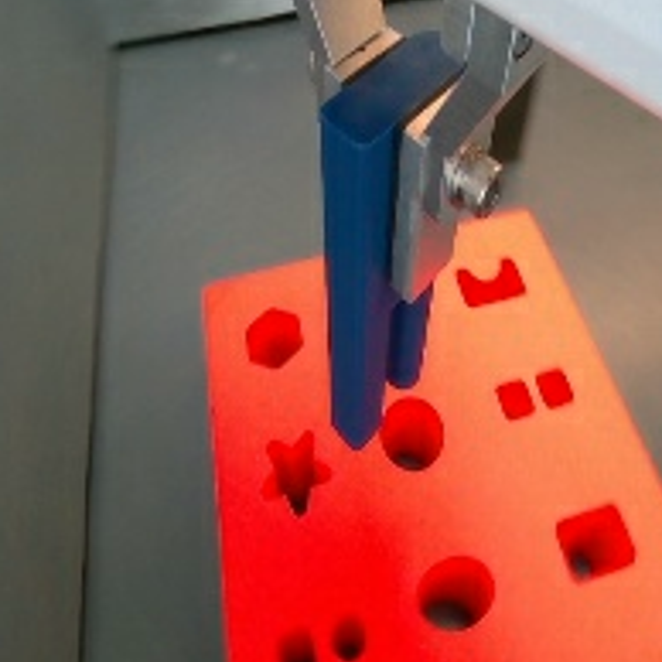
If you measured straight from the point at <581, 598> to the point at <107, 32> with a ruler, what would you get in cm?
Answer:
About 59.2 cm, straight-line.
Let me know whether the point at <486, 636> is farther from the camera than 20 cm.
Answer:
yes
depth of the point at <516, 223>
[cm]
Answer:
The depth is 36.7 cm.
